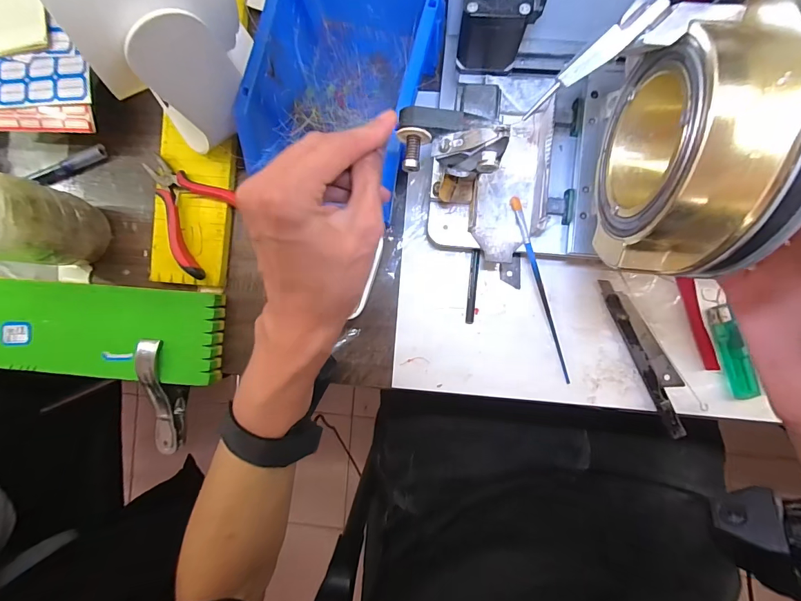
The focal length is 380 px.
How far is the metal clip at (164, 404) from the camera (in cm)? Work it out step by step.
Edge pixels: (144, 339), (175, 452)
Actual span ~ 10.9 cm
Span in the image = sqrt((175 - 144)**2 + (452 - 339)**2) = 117 px
Distance from the camera = focal length * actual span / span in the image = 380 * 10.9 / 117 = 35.4 cm
